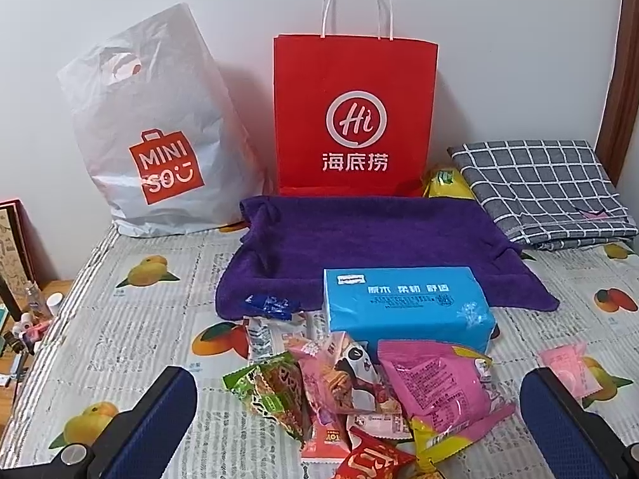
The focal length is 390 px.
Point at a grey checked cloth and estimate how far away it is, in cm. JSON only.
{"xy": [550, 195], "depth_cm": 62.4}
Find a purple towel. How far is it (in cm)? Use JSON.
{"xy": [296, 238], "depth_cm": 53.2}
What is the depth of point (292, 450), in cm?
27.8
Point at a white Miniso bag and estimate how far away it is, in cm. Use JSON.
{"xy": [162, 140], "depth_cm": 44.6}
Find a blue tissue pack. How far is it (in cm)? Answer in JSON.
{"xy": [370, 304], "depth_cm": 34.6}
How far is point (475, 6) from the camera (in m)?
0.538
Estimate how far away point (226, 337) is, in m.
0.373
